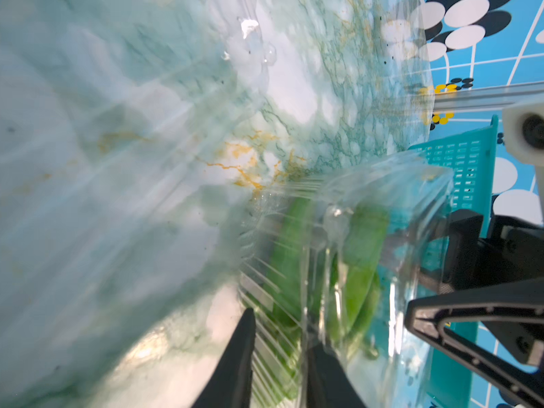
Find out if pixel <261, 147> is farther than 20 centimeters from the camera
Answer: no
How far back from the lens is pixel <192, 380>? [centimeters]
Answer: 10.7 centimeters
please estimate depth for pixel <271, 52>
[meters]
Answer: 0.112 meters
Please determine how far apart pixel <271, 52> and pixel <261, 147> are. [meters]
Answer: 0.045 meters
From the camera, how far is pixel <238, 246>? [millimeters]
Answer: 116 millimeters
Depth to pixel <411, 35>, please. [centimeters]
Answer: 30.5 centimeters
